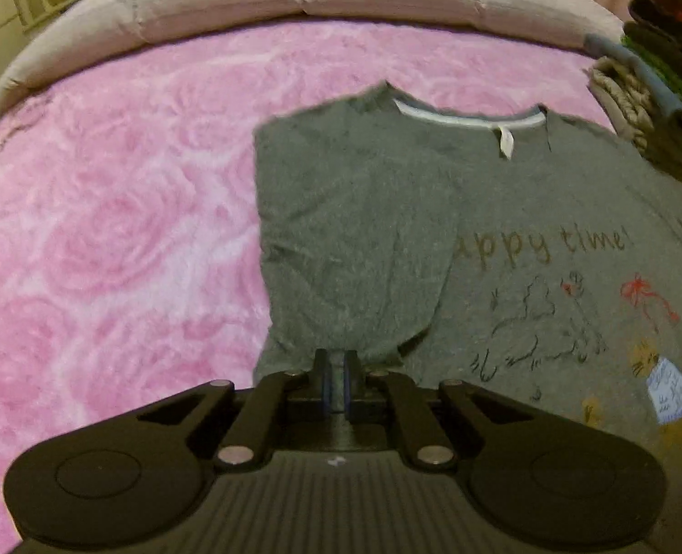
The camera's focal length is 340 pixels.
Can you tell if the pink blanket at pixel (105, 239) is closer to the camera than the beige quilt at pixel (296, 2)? yes
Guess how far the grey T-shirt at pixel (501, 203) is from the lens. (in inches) It's about 8.7 inches away.
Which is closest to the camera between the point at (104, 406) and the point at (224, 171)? The point at (104, 406) is in front.
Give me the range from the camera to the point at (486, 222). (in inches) About 8.3 inches.
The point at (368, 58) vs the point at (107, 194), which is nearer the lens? The point at (107, 194) is nearer.
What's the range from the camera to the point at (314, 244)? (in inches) It's about 7.6 inches away.
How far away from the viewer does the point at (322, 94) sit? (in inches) Its depth is about 11.3 inches.
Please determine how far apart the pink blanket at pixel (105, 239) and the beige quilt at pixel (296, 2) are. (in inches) roughly 16.6 inches
